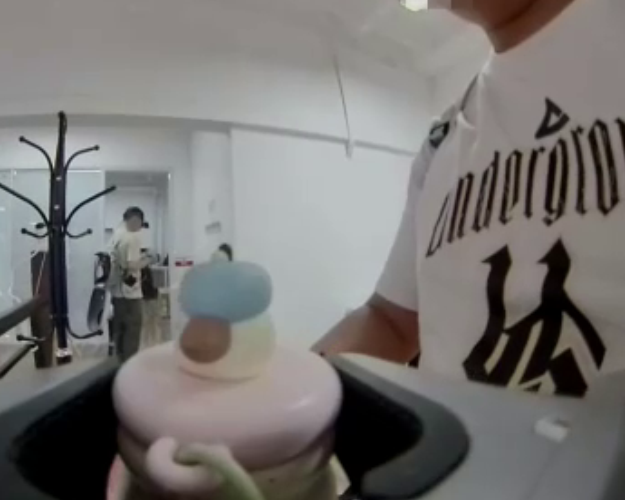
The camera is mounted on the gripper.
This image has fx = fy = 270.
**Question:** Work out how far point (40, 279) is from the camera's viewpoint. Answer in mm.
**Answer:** 1088 mm

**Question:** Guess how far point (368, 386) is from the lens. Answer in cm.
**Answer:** 9.5 cm

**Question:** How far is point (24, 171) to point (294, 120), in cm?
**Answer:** 346.9 cm

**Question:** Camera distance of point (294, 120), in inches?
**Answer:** 79.4 in

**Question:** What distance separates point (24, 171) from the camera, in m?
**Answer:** 2.097 m

